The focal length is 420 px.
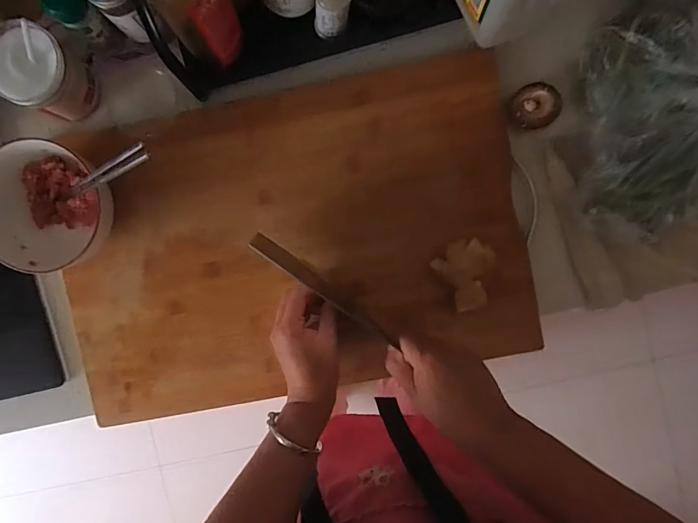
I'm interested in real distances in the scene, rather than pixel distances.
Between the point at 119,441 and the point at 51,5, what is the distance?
6.658ft

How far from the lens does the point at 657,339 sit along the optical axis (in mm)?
1506

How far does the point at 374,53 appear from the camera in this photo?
501 millimetres

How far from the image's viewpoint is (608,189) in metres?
0.500

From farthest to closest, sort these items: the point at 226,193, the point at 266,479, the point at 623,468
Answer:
the point at 623,468 → the point at 226,193 → the point at 266,479

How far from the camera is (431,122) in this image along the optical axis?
50.0cm

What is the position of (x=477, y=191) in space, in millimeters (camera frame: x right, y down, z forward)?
(149, -83, 515)

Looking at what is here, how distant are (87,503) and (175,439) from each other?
33.97 inches

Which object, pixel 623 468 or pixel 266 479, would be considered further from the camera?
pixel 623 468

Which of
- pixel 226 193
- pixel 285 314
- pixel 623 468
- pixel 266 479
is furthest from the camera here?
pixel 623 468

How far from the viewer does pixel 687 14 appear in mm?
446

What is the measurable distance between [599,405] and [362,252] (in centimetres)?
151.5

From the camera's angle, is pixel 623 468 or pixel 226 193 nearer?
pixel 226 193

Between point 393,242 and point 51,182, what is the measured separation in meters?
0.404

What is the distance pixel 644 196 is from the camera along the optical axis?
0.488m

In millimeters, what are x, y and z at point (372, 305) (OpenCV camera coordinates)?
(27, 53, 521)

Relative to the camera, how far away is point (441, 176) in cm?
51.0

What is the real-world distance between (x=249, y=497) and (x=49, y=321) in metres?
0.356

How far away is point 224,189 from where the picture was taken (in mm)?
489

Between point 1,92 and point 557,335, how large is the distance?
176.1cm

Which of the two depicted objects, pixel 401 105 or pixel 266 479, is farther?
pixel 401 105

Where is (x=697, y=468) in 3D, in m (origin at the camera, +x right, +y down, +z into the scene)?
(1.157, 0.693, 1.541)

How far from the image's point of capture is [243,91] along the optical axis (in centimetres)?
48.9
